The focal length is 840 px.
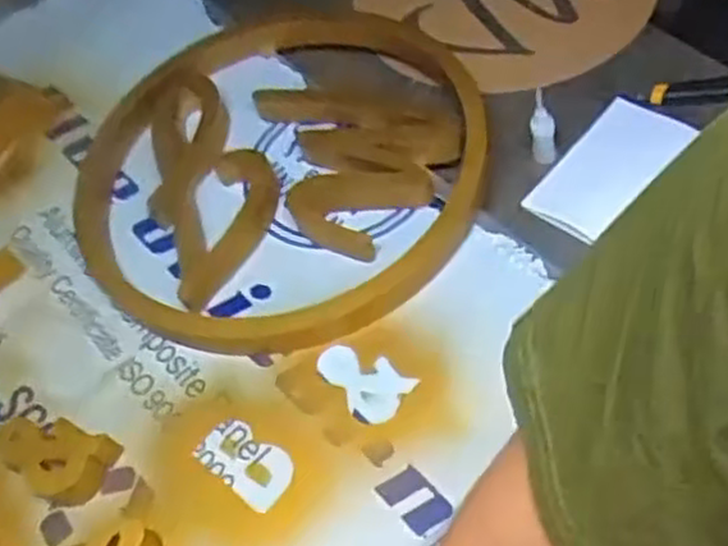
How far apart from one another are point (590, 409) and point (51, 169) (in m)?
1.029

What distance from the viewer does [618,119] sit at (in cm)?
100.9

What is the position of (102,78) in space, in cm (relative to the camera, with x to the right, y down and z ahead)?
(-41.6, -31.6, 144.7)

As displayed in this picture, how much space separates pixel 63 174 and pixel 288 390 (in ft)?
1.543

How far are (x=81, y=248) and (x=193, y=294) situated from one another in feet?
0.567

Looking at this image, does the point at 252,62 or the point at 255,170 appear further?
the point at 252,62

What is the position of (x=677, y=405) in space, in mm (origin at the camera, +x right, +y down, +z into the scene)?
(92, 39, 238)

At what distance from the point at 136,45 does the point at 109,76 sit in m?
0.080

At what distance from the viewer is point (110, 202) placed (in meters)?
1.097

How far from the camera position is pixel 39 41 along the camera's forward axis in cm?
139.3

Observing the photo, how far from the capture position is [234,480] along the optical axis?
869 mm

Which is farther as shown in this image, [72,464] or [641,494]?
[72,464]

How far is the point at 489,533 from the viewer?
34.6cm

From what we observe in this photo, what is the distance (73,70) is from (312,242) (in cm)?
65.0

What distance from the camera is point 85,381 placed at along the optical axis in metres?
0.973

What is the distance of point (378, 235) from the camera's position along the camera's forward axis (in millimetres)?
987

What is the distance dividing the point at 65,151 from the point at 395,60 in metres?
0.454

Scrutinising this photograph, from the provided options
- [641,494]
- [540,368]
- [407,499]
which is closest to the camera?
[641,494]

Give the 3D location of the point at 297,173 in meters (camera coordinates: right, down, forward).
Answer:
(-0.080, -0.124, 1.074)

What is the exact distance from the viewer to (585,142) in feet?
3.267

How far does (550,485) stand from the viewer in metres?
0.302

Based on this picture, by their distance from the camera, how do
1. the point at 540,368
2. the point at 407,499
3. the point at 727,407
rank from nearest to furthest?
the point at 727,407 < the point at 540,368 < the point at 407,499

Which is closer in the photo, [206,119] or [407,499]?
[407,499]
